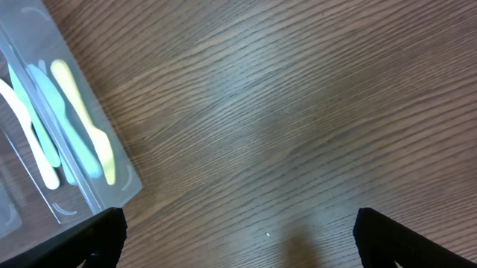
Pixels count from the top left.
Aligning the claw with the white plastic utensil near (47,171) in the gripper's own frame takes 27.2 centimetres to the left and 12.1 centimetres down.
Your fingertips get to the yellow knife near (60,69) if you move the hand 22.6 centimetres to the left, 1.8 centimetres up and 23.8 centimetres forward.
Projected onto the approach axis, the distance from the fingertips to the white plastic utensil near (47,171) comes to 21.5 centimetres.
